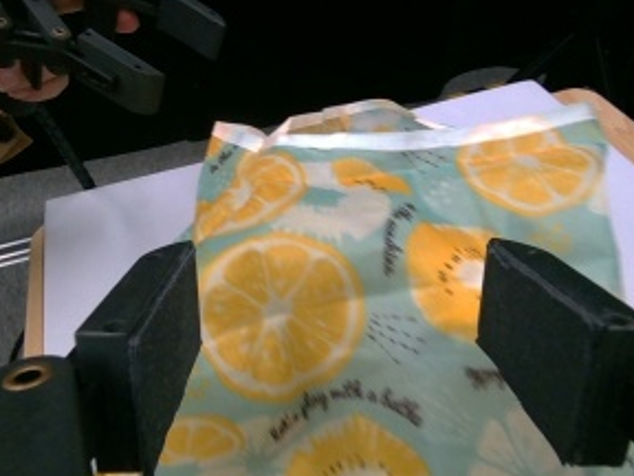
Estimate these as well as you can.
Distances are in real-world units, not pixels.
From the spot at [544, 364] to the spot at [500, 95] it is 0.48 meters.
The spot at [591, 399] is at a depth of 0.07 meters.
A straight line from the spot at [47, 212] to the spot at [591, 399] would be 0.44 meters long.
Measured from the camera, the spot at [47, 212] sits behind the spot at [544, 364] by 0.33 meters.
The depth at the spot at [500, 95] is 0.50 meters.
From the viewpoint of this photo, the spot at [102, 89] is 0.22 meters away.
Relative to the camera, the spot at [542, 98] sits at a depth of 0.49 meters.
